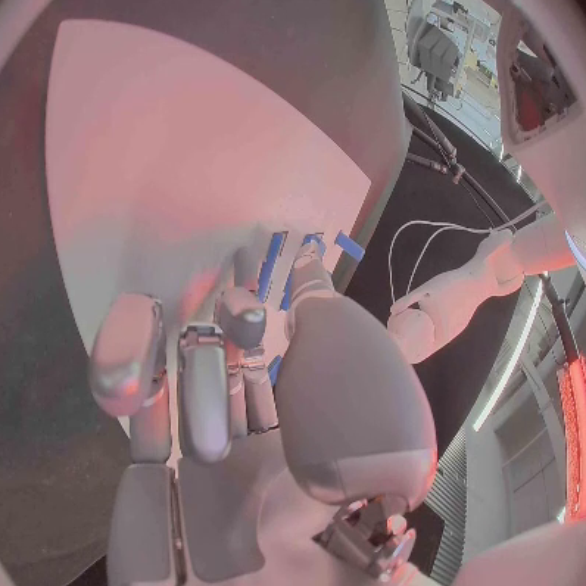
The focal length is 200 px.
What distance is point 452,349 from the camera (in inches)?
31.57

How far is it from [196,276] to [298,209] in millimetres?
96

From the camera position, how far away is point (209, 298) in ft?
0.397

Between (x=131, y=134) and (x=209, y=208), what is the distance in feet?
0.157

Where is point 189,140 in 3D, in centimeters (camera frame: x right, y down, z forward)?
(-4.1, -5.1, 6.5)

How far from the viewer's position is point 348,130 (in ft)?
0.552

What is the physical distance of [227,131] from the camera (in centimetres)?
7.8

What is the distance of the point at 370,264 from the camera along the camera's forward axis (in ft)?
2.560

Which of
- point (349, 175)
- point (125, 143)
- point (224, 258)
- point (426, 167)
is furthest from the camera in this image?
point (426, 167)

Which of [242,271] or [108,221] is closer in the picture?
[108,221]

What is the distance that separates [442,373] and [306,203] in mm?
1075

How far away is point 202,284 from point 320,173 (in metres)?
0.123

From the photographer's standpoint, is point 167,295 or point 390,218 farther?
point 390,218

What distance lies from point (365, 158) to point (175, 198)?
0.253 m

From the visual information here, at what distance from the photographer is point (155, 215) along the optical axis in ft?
0.222

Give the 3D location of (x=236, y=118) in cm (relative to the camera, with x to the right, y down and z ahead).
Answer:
(-2.5, -6.6, 7.8)

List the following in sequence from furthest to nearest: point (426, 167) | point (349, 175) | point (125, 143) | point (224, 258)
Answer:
point (426, 167) → point (349, 175) → point (224, 258) → point (125, 143)

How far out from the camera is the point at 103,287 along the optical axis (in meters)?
0.058

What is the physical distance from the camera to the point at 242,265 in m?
0.131

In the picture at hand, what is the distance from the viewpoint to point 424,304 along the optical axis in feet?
1.096

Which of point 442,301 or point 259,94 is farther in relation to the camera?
point 442,301

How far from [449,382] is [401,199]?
77.4 centimetres

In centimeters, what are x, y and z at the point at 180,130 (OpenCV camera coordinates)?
(-4.2, -5.2, 6.0)
